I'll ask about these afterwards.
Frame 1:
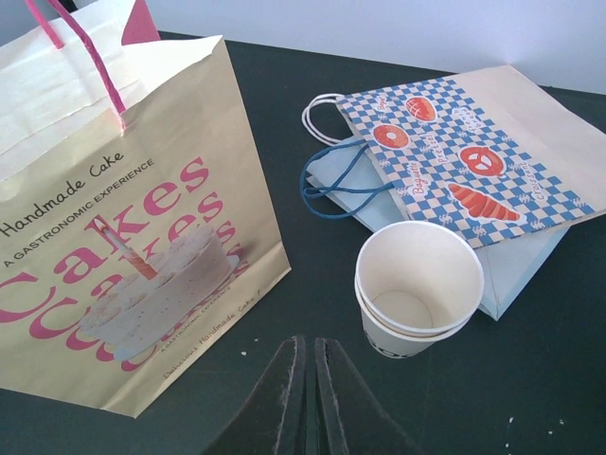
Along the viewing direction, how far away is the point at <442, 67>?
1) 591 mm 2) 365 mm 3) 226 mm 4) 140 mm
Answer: 1)
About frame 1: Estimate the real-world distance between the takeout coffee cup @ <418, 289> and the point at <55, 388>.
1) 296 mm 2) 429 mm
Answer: 1)
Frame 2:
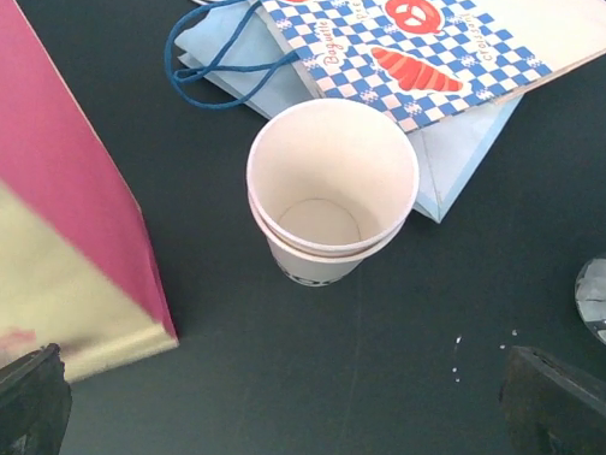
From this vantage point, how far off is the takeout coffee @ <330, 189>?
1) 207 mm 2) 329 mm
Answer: 2)
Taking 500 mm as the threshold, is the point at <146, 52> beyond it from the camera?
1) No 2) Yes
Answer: 1)
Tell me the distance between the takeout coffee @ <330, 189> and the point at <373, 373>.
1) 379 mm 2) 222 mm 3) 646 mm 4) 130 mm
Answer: 4)
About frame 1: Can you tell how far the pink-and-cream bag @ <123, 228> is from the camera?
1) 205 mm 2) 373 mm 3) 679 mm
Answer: 1)
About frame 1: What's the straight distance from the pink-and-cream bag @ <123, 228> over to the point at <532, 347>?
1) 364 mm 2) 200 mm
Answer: 1)
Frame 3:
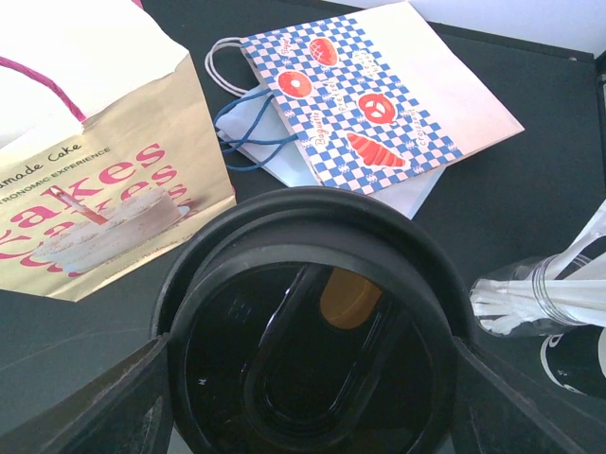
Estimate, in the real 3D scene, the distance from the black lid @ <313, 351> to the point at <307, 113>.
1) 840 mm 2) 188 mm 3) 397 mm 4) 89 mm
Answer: 3)
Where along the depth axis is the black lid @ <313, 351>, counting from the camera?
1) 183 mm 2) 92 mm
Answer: 2)
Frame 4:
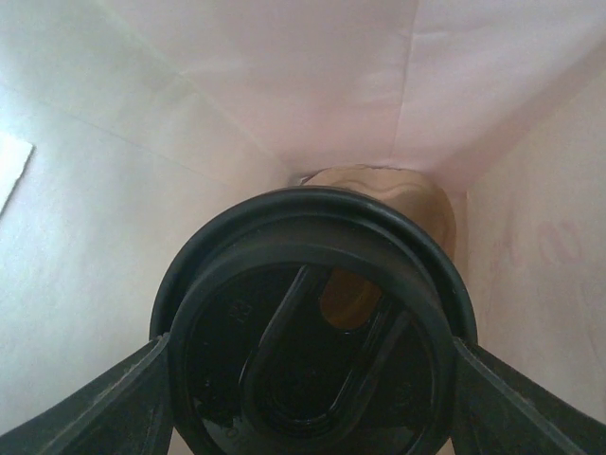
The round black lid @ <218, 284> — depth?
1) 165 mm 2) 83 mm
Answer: 2)
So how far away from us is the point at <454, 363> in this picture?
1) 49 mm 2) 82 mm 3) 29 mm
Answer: 2)
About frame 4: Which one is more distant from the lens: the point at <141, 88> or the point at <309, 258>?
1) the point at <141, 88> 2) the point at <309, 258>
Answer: 1)
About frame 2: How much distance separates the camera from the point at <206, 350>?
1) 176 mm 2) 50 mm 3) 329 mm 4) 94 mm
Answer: 3)
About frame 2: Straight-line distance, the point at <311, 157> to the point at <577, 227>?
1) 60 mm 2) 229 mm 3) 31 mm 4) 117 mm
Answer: 2)
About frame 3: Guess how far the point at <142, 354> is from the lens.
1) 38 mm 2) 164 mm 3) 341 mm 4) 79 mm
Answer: 4)
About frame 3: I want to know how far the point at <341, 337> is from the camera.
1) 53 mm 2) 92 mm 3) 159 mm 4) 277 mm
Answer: 2)
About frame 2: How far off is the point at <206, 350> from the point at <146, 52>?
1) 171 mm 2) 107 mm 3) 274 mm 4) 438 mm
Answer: 3)
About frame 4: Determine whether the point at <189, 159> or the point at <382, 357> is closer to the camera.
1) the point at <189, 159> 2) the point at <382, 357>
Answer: 2)
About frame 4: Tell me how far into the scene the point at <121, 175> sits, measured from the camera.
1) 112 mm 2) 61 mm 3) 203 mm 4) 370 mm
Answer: 3)
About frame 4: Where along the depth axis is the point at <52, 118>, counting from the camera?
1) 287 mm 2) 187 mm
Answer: 2)
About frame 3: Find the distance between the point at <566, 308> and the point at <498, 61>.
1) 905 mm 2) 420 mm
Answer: 2)
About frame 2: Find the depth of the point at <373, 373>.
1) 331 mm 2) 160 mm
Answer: 1)
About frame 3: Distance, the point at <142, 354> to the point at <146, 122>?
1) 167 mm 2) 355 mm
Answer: 1)
